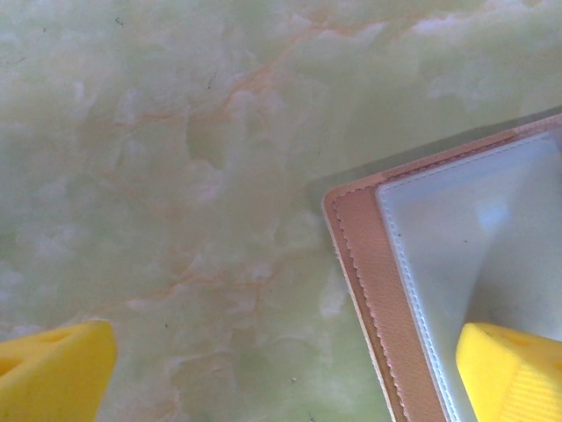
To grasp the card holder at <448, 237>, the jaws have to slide right.
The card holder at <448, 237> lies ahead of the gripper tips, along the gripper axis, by 20 mm.
